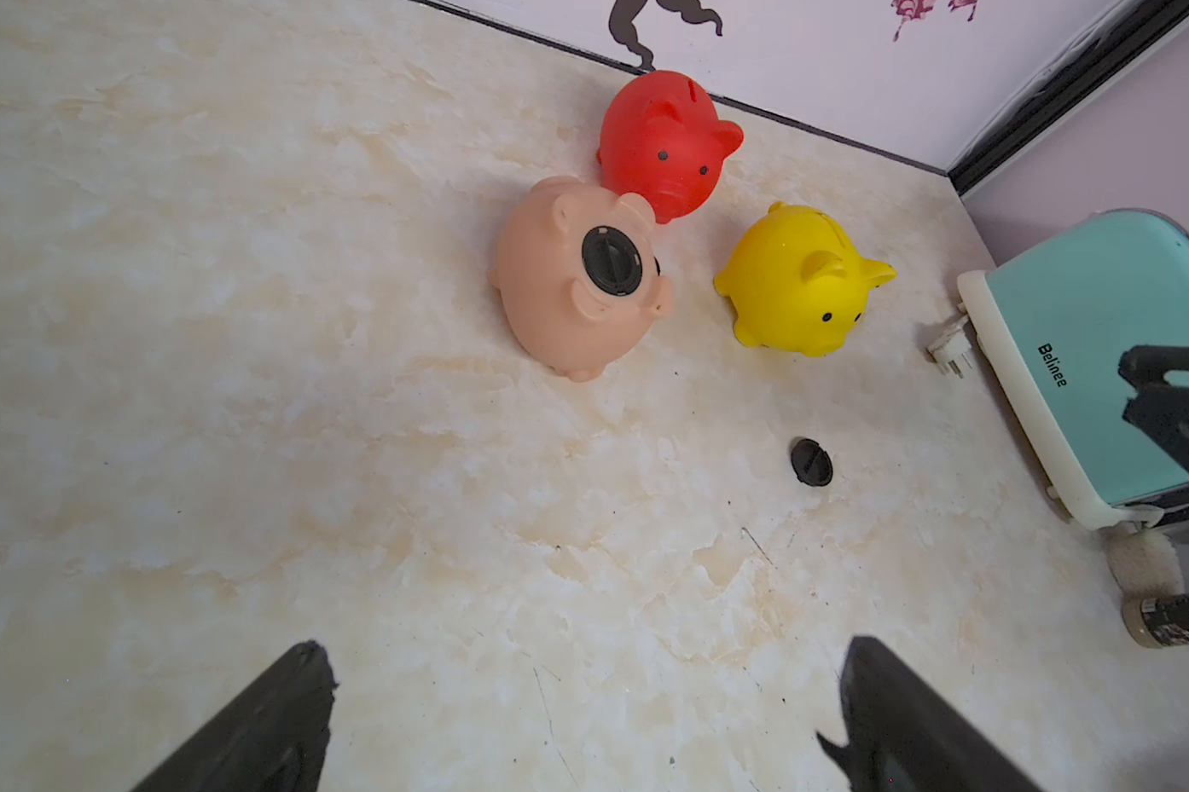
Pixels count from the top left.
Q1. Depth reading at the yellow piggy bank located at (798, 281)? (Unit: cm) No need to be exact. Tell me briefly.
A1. That's 44 cm.

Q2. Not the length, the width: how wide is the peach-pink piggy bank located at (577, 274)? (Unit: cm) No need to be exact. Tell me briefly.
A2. Probably around 11 cm.

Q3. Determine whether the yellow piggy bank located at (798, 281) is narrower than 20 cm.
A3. yes

